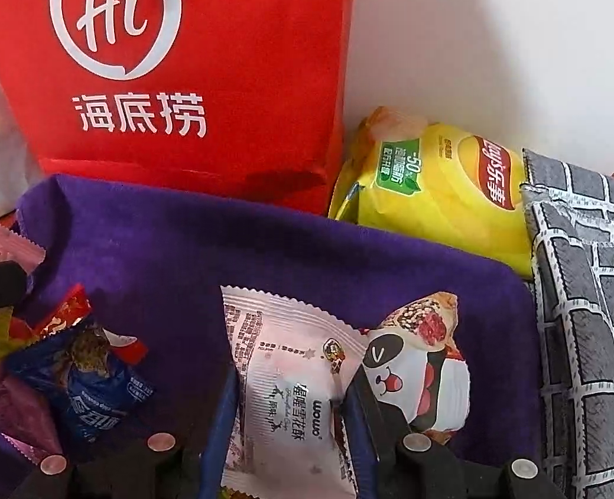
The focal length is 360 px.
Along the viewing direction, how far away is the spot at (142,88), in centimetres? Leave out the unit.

16.4

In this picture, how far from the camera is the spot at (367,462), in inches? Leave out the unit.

2.8

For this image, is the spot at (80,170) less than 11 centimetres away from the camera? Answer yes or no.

no

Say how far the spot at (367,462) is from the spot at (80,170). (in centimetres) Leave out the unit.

25.4

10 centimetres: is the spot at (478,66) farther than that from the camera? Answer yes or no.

yes

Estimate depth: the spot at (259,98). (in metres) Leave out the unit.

0.161

